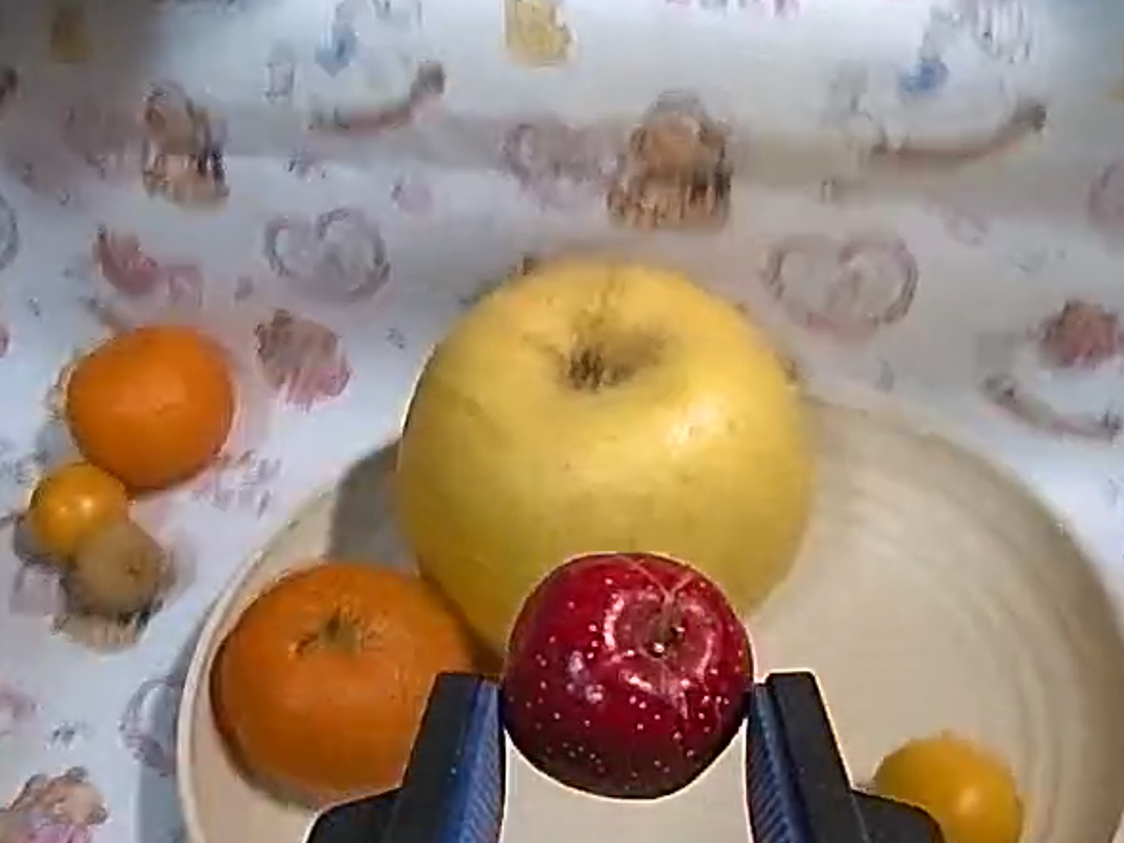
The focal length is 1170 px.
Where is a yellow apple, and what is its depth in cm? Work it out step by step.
Location: (607, 403)
Endpoints: (398, 475), (807, 414)
Apparent span = sqrt((807 - 398)**2 + (475 - 414)**2) = 414 px
Physical span ~ 8.3 cm
Depth = focal length * physical span / apparent span = 1170 * 8.3 / 414 = 23.5 cm
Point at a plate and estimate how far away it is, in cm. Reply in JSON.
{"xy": [936, 594], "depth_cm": 26.6}
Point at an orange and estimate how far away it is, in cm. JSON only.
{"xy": [321, 679], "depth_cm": 21.3}
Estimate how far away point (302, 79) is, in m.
0.27
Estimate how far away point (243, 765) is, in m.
0.23
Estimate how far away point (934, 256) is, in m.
0.27
